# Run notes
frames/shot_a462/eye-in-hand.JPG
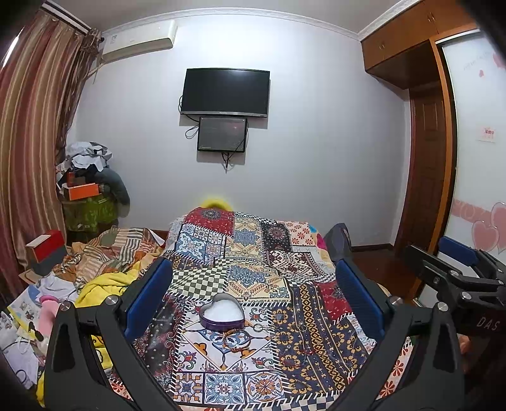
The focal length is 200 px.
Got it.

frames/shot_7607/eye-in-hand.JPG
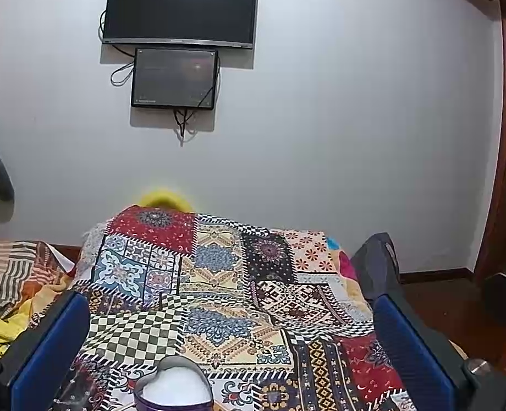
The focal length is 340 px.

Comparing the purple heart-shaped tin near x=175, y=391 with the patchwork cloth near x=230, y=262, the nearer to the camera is the purple heart-shaped tin.
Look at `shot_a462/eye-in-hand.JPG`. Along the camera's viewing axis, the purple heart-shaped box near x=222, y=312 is 0.38 metres out.
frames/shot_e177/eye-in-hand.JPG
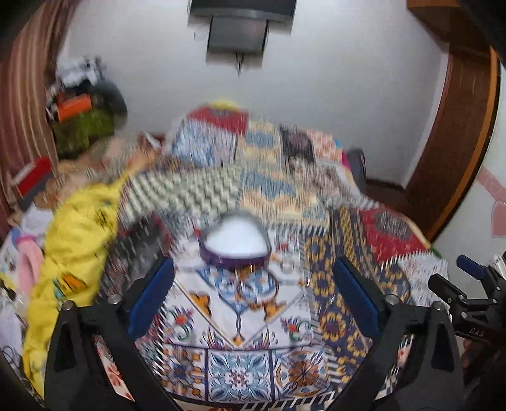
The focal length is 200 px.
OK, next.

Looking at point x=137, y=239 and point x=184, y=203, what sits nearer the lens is point x=137, y=239.
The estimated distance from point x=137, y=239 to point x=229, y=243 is 0.15 metres.
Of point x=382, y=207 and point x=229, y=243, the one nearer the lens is point x=229, y=243.
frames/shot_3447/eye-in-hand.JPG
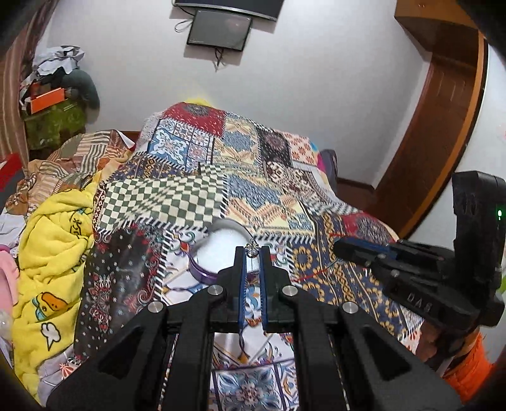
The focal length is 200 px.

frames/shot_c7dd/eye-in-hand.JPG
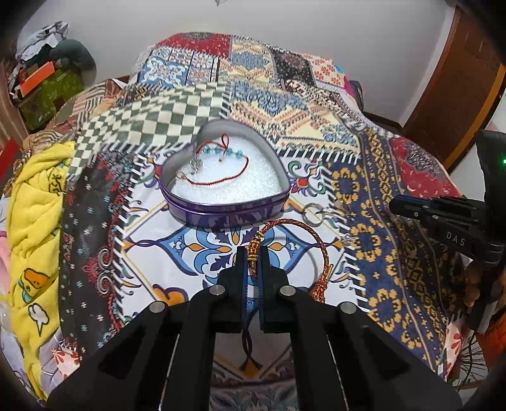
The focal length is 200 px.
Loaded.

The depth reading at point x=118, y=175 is 0.16 metres.
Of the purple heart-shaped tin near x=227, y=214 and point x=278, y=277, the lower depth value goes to point x=278, y=277.
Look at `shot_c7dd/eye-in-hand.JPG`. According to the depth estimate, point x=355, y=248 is 0.16 metres from the camera.
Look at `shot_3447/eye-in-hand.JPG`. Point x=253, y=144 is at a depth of 0.72 metres.
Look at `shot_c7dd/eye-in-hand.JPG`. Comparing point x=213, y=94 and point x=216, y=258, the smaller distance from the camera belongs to point x=216, y=258.
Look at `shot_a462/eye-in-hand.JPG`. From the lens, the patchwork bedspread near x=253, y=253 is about 0.83 metres away.
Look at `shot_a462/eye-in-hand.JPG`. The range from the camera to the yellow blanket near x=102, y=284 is 0.42 metres.
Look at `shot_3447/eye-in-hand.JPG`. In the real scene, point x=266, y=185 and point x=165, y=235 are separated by 0.29 metres, point to point.
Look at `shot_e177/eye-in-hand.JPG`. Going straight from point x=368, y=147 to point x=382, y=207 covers 1.49 metres.
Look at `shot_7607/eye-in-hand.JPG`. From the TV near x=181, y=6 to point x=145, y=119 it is 0.58 metres.
